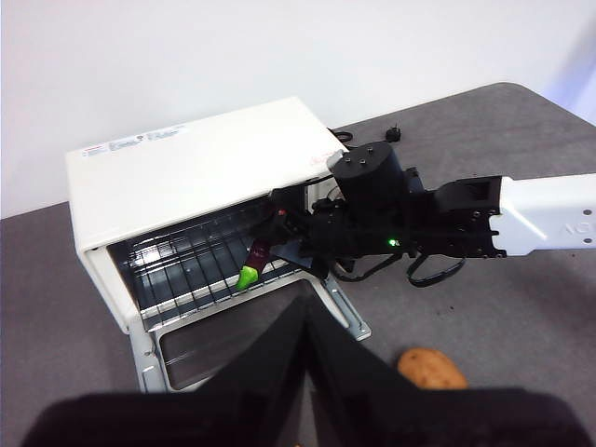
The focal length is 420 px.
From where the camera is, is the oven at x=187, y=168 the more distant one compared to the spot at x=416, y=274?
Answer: Nope
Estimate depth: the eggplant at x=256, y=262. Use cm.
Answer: 56.2 cm
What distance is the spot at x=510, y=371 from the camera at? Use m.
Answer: 0.571 m
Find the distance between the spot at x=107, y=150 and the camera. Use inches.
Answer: 23.2 in
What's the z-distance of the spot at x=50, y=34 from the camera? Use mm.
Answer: 650 mm
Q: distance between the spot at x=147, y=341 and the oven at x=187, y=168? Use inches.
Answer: 9.2 in
